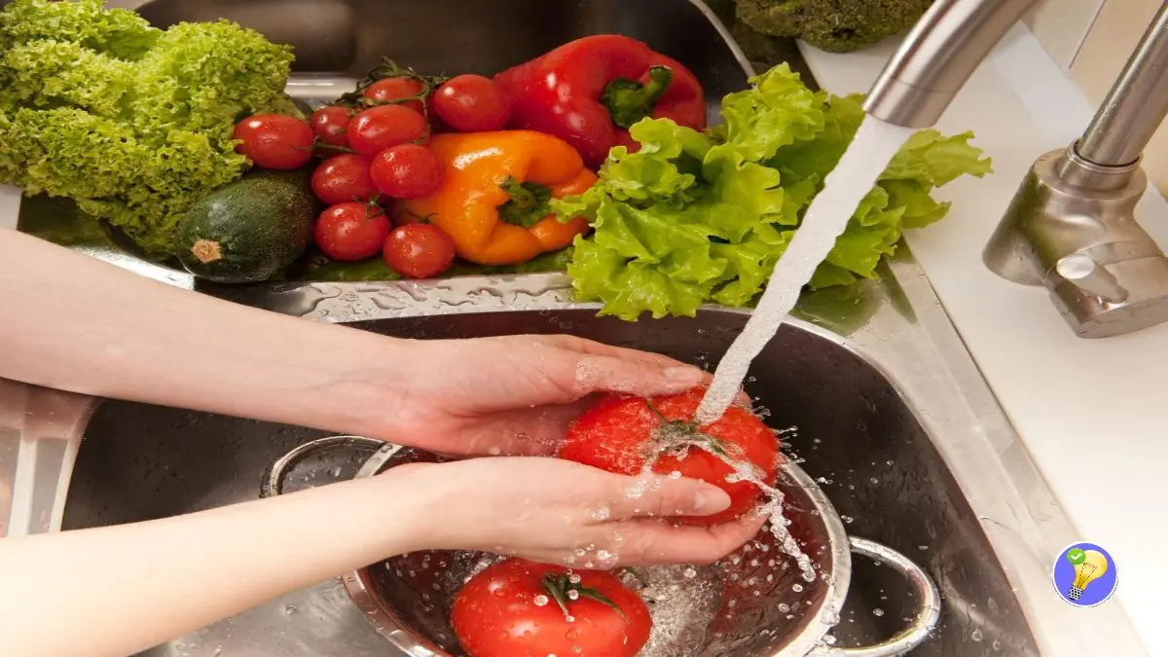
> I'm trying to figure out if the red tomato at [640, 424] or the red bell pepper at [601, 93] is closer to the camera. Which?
red tomato
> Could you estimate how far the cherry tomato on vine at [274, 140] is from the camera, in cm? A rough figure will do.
64
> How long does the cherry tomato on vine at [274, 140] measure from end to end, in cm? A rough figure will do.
4
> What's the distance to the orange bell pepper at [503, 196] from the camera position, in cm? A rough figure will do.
65
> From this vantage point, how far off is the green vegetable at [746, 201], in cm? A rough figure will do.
59
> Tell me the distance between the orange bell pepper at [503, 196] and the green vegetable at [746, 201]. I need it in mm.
118
